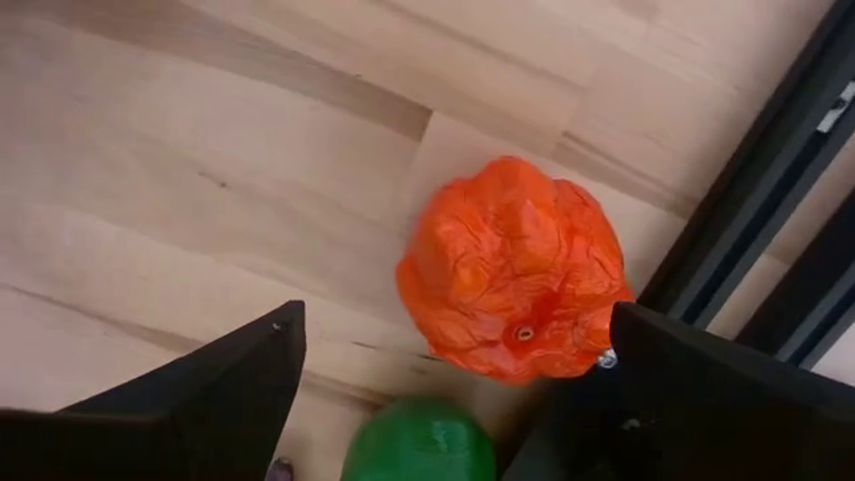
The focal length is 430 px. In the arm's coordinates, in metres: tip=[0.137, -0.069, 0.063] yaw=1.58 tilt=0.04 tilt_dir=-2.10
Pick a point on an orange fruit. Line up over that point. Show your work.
Orange fruit: pixel (515, 274)
Where the gripper would land: (458, 269)
Gap right in the image ≈ 0.019 m
Gap up in the image ≈ -0.003 m
Image right, in the arm's axes = (cos(yaw), sin(yaw)) = (cos(1.58), sin(1.58)) = (-0.009, 1.000)
Image up, in the arm's axes = (-sin(yaw), cos(yaw)) = (-1.000, -0.009)
Move = gap right × image right + gap up × image up = 0.019 × (-0.009, 1.000) + (-0.003) × (-1.000, -0.009) = (0.003, 0.019) m
New position = tip + move = (0.137, -0.069) + (0.003, 0.019) = (0.140, -0.050) m
Distance to move = √(0.003² + 0.019²) = 0.019 m
Lined up before moving (within 0.02 m)? 0.019 < 0.02, so yes
